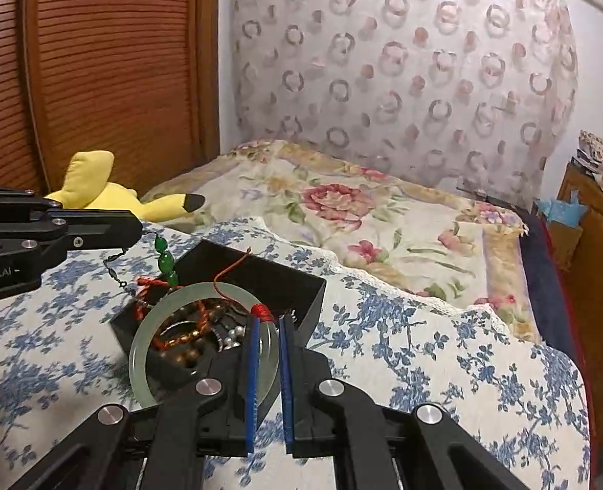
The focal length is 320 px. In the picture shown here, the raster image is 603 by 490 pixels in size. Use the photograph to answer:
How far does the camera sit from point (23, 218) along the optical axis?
0.389 feet

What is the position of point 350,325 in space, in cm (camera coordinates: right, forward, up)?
(4.7, 29.4, -7.7)

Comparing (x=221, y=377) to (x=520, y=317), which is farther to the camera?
(x=520, y=317)

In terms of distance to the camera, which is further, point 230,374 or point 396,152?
point 396,152

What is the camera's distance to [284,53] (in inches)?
71.79

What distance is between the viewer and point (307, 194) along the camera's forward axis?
1148mm

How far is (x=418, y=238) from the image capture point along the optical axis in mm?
972

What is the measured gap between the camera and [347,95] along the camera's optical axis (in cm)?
185.1

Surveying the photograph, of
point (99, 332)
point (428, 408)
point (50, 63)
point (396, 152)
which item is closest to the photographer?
point (428, 408)

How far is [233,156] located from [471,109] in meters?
1.44

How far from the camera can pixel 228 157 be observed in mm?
1314

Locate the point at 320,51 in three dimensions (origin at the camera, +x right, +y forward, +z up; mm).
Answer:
(149, 1744, 1228)

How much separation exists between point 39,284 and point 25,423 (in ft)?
0.66

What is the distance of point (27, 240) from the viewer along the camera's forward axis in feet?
0.28

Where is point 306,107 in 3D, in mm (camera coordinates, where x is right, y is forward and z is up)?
(50, 1981, 924)

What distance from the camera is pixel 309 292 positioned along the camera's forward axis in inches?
10.56

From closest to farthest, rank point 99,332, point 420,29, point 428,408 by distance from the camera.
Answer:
point 428,408
point 99,332
point 420,29

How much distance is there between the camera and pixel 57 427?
165 mm

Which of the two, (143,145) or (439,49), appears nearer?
(143,145)

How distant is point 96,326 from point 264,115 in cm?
211.4

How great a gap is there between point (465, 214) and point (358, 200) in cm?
44.0

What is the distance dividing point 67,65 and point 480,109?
2.03 metres

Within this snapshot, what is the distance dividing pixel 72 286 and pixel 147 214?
398mm
